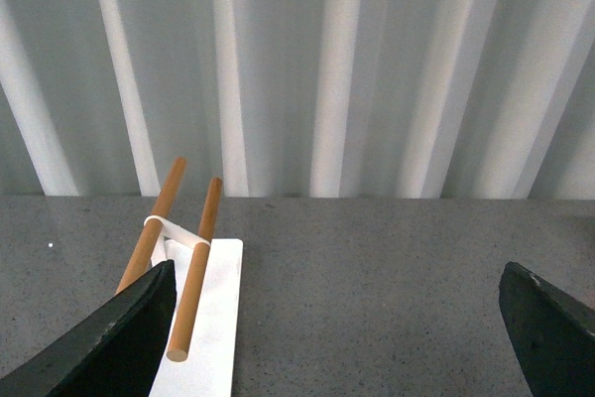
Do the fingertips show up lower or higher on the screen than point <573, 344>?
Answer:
Higher
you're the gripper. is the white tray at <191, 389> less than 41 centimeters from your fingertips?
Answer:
Yes
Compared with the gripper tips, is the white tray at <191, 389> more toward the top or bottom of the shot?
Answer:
Bottom
